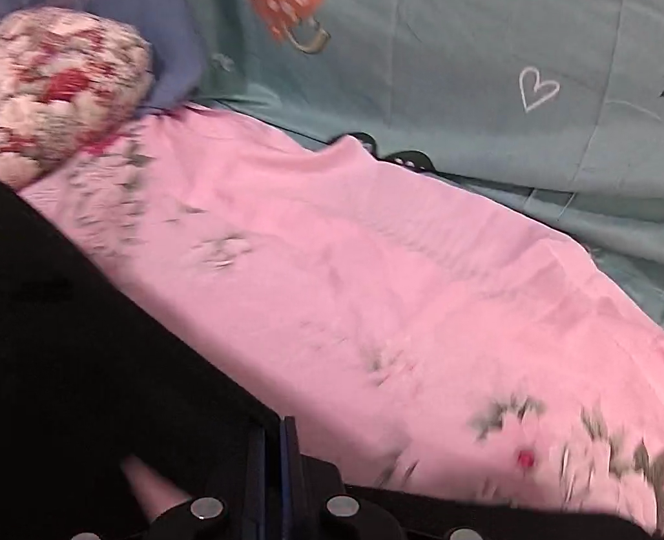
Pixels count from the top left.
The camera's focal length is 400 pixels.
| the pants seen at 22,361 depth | 24 cm |
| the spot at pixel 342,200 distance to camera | 43 cm |
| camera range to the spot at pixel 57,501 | 18 cm |
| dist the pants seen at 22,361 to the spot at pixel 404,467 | 30 cm |
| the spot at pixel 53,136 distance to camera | 45 cm |
